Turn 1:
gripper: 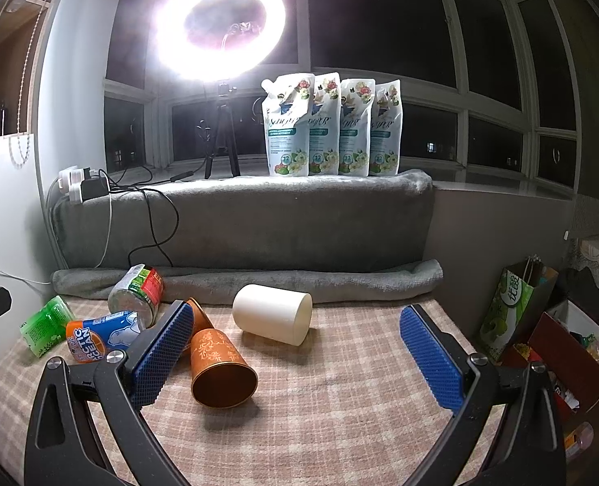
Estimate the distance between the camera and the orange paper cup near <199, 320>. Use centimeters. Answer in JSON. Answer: {"answer_cm": 28.9}
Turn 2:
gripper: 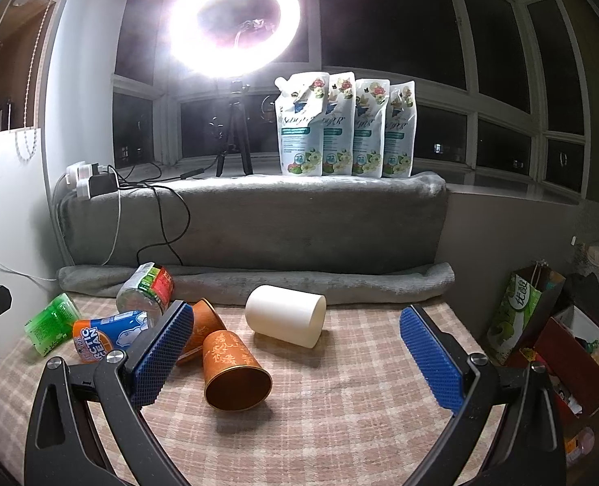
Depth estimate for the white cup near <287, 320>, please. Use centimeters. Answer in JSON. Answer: {"answer_cm": 30.2}
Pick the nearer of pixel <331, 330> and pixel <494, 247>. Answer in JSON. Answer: {"answer": "pixel <331, 330>"}
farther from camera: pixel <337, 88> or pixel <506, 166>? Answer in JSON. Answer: {"answer": "pixel <506, 166>"}
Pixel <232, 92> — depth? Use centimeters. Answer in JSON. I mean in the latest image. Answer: {"answer_cm": 42.5}
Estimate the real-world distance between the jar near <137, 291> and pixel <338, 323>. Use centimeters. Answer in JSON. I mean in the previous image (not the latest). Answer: {"answer_cm": 31.0}
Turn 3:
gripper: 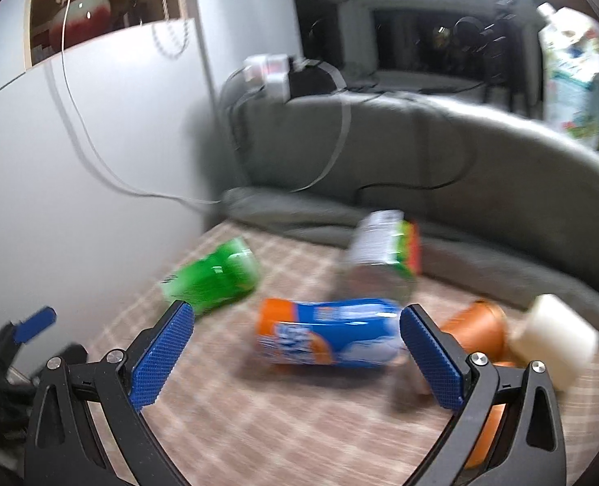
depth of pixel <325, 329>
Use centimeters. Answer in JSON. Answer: {"answer_cm": 19.5}
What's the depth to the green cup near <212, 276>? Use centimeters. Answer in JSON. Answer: {"answer_cm": 26.9}
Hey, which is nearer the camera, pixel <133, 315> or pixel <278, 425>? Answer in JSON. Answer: {"answer": "pixel <278, 425>"}
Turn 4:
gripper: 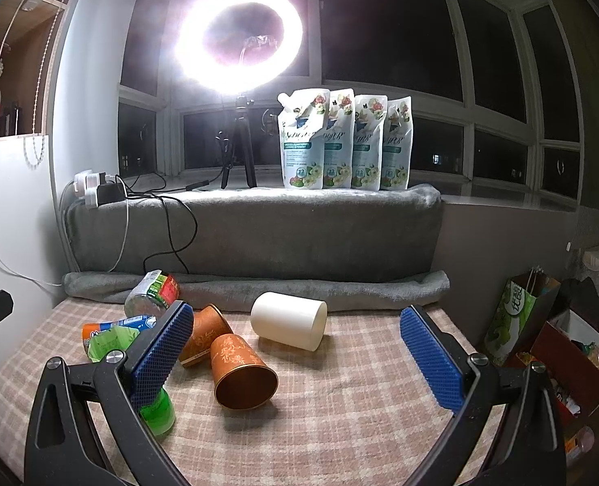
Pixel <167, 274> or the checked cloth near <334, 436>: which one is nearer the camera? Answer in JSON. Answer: {"answer": "checked cloth near <334, 436>"}
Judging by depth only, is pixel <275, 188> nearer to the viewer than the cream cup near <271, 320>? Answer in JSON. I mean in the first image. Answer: {"answer": false}
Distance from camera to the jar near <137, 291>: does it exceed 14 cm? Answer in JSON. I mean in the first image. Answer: {"answer": true}
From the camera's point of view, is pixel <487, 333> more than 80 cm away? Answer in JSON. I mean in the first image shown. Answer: {"answer": false}
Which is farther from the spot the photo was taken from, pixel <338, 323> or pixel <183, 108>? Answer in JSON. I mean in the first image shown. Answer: {"answer": "pixel <183, 108>"}
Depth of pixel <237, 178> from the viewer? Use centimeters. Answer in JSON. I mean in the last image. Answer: {"answer_cm": 51.8}
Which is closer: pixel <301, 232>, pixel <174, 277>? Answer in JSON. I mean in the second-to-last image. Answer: {"answer": "pixel <174, 277>"}
